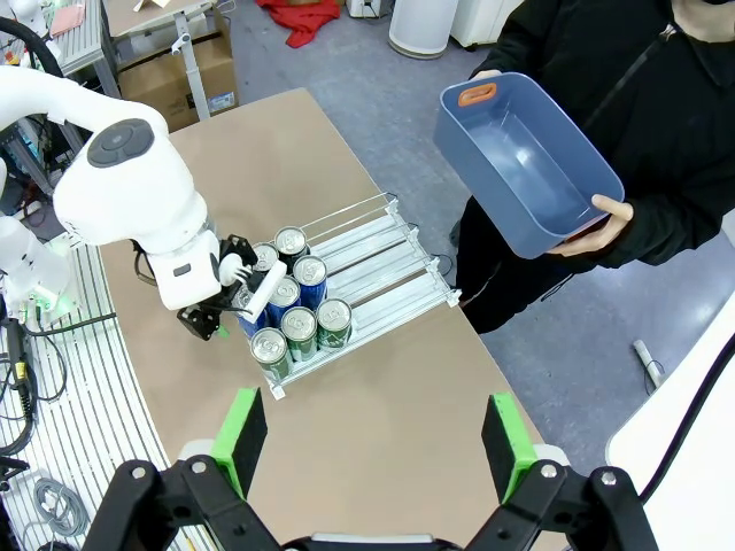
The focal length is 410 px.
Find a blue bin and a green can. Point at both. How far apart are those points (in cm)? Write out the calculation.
Blue bin: pixel (530, 165), depth ≈ 65.5 cm
Green can: pixel (269, 347), depth ≈ 56.4 cm
Gap across the image ≈ 51.0 cm
Depth gap = 65.5 - 56.4 = 9.1 cm
Straight-line distance = √(gap across the image² + depth gap²) = √(51.0² + 9.1²) = 51.8 cm
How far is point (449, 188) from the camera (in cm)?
200.7
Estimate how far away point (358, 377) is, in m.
0.699
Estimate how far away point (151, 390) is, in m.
0.649
